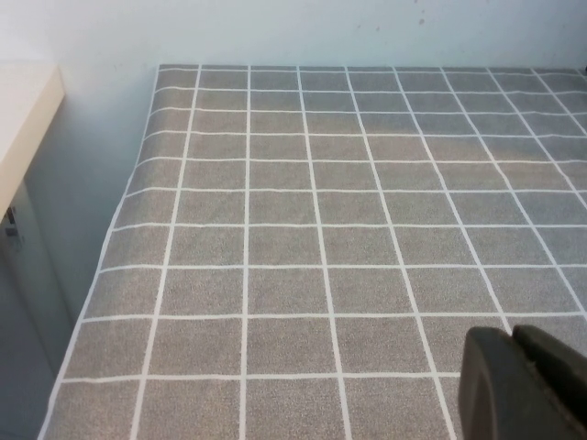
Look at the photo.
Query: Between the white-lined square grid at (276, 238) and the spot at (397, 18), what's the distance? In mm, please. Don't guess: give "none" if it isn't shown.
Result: That's roughly 315 millimetres.
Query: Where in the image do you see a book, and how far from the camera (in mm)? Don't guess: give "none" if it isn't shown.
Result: none
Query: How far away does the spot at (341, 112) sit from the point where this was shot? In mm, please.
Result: I'd estimate 515 millimetres.
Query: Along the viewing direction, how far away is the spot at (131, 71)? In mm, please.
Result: Looks like 578 millimetres.
